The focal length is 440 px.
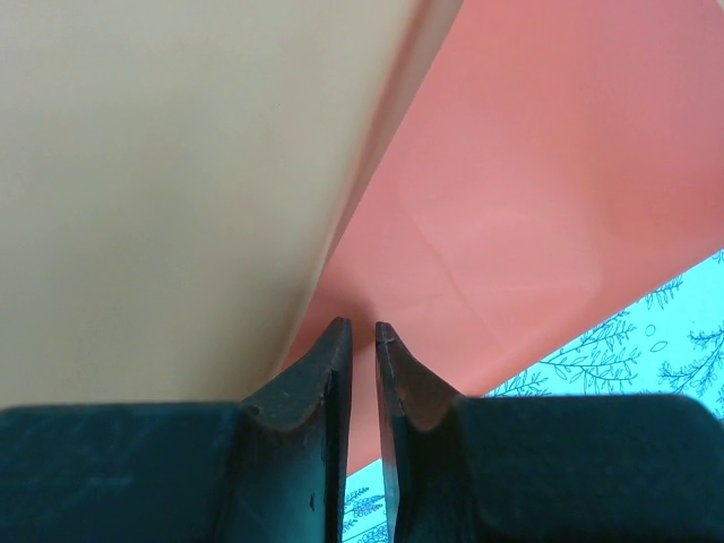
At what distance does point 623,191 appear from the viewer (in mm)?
185

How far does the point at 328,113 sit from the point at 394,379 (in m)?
0.09

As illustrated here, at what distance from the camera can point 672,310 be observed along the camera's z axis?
21.3cm

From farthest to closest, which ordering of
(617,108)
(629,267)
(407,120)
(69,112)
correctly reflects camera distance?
(629,267), (617,108), (407,120), (69,112)

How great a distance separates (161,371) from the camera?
135 mm

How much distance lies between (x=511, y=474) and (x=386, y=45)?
0.14m

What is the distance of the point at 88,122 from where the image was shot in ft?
0.40

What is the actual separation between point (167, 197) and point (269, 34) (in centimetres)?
5.6

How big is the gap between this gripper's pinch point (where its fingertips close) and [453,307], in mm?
39

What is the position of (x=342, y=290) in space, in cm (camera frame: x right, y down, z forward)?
(-0.5, 0.6, 15.0)

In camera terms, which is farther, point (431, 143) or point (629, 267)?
point (629, 267)

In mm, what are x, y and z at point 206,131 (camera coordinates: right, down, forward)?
(-44, -41, 128)

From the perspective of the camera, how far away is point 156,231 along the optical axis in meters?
0.13

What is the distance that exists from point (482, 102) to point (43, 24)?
131 millimetres

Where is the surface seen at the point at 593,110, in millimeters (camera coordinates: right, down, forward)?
(92, -63, 171)

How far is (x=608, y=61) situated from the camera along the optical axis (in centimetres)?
16.9

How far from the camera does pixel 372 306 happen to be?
15.6 centimetres

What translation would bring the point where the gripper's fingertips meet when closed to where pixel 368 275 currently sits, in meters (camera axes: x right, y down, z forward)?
(0.002, -0.018, 0.003)

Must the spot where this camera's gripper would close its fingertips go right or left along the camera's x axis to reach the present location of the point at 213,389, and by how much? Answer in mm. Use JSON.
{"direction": "left", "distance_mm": 48}

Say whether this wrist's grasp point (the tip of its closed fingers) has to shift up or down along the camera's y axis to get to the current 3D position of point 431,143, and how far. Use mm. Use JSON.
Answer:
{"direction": "up", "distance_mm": 63}

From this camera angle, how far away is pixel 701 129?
0.19 meters

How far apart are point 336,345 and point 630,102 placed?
157 mm

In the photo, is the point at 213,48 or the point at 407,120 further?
the point at 407,120

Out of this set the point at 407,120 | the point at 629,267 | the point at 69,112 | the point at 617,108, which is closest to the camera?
the point at 69,112

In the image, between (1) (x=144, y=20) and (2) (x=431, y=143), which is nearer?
(1) (x=144, y=20)

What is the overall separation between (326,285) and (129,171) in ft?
0.22

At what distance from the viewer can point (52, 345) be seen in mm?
124
